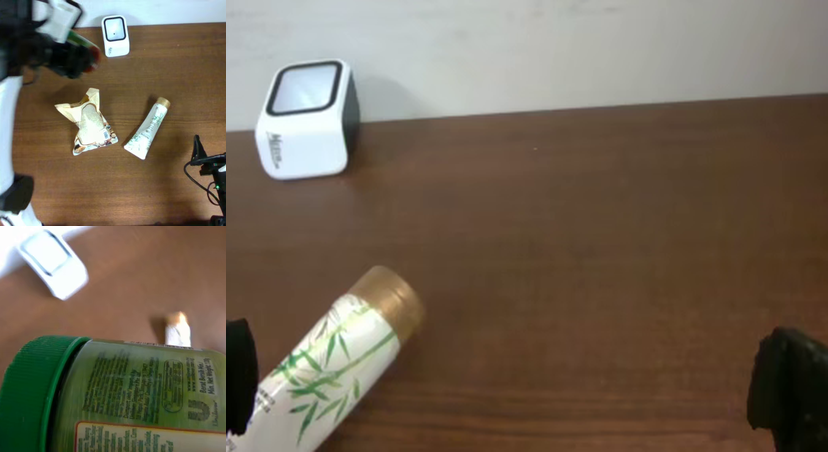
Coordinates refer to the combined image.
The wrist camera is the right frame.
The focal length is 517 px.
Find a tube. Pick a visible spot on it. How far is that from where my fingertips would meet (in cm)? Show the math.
Where the fingertips would meet: pixel (493, 355), depth ≈ 9.5 cm
Tube: pixel (333, 357), depth ≈ 27.2 cm
Forward = object depth - fingertip depth = 27.2 - 9.5 = 17.7 cm
Right of the fingertips ≈ -8.5 cm
Down from the fingertips ≈ 6.6 cm
Total distance = √(forward² + right² + down²) = √(17.7² + (-8.5)² + 6.6²) = 20.7 cm
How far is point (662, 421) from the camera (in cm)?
26.5
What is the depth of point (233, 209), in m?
0.501
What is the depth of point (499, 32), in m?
0.591
